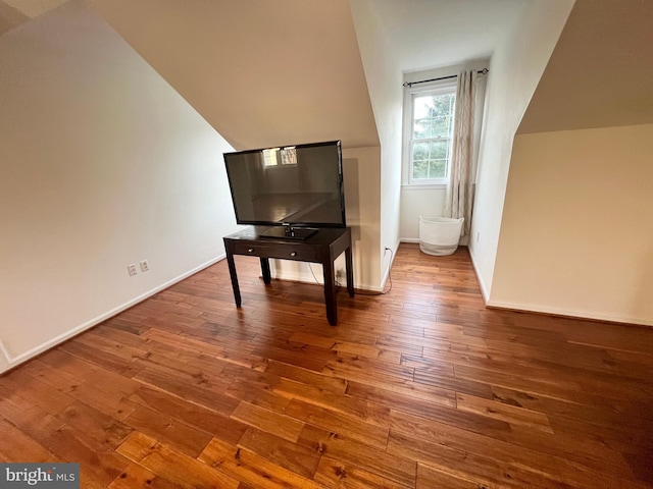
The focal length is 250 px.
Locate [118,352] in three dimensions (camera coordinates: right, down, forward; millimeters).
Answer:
(-1518, 795, 1806)

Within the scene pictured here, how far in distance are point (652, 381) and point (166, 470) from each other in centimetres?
251

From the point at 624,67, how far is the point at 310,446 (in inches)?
92.3

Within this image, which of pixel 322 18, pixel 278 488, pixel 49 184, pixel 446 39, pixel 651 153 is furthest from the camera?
pixel 446 39

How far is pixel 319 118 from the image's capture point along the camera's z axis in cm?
184

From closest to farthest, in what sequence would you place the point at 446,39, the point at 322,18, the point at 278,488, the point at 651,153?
1. the point at 278,488
2. the point at 322,18
3. the point at 651,153
4. the point at 446,39

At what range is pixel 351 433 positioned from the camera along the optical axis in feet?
3.83

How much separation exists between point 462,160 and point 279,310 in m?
2.90

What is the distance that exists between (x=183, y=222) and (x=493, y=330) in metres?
3.29

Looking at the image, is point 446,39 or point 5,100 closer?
point 5,100

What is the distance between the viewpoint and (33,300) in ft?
5.91

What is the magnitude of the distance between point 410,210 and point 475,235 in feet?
3.28

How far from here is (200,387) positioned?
1.47 meters

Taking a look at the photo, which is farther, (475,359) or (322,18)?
(475,359)

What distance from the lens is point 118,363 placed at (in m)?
1.71

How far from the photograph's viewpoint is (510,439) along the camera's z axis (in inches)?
43.7

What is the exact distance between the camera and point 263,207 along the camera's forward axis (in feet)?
7.06

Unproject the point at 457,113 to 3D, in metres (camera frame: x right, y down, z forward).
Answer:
(1.64, -1.64, 3.08)

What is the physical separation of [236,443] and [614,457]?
64.1 inches

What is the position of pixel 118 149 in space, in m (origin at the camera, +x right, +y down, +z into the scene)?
(-1.91, -0.88, 2.27)

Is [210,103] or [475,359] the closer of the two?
[475,359]

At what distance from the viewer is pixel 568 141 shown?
5.33 feet

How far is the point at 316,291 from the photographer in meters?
2.51
